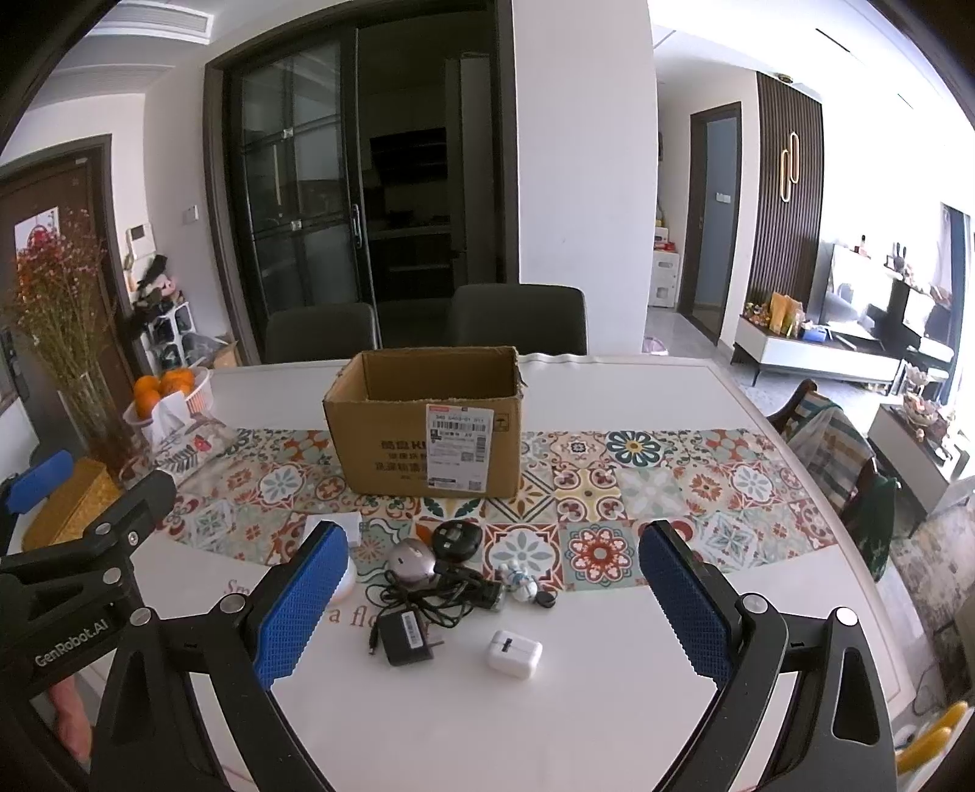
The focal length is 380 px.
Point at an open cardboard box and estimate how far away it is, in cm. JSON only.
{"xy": [427, 433], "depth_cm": 42.4}
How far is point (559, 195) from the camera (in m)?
1.332
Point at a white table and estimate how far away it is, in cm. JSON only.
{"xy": [610, 701], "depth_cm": 26.2}
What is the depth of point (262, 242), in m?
1.546
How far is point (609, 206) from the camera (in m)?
1.344
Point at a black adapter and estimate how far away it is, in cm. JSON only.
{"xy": [406, 640], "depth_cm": 29.8}
